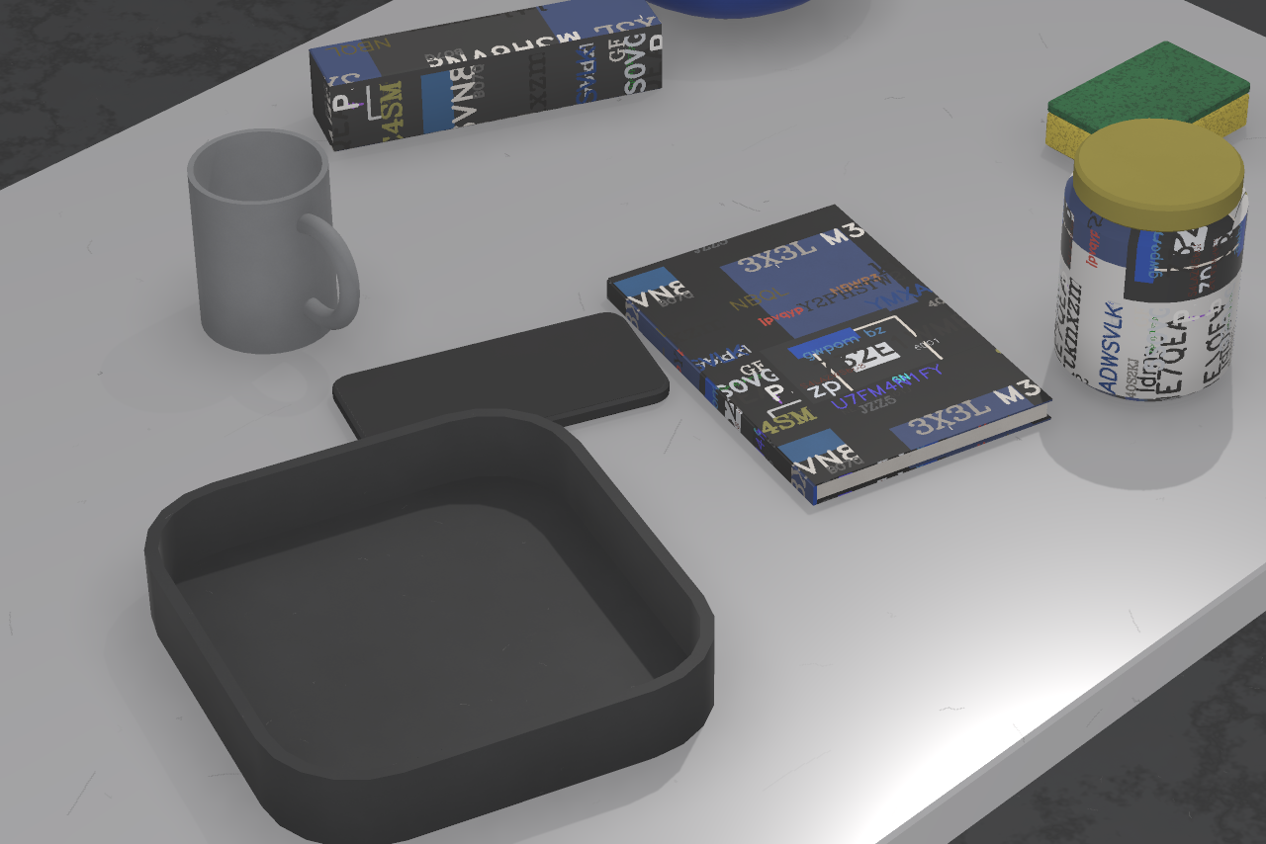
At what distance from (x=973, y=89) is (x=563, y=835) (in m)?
0.623

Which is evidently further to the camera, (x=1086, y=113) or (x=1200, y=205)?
(x=1086, y=113)

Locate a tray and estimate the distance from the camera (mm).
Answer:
(428, 626), 1673 mm

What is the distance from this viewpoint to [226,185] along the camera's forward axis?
1855 mm

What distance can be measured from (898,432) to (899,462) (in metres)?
0.016

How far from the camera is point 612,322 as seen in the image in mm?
1850

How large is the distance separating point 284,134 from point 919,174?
343 mm

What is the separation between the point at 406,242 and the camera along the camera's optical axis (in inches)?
75.67

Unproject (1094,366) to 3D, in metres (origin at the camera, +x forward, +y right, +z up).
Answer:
(1.800, 0.220, 0.027)

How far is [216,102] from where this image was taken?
203.2cm

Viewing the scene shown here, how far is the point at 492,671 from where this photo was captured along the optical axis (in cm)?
164.7

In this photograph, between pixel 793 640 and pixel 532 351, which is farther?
pixel 532 351

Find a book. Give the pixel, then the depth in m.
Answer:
[827, 353], 1.821 m

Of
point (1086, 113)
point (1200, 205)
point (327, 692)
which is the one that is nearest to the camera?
point (327, 692)

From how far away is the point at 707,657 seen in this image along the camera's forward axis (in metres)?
1.605

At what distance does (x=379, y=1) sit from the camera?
3.781m

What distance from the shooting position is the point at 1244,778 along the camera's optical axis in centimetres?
284.5

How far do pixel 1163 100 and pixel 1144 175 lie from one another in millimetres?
224

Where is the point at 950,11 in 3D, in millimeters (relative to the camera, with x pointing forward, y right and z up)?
(2103, 177, 228)
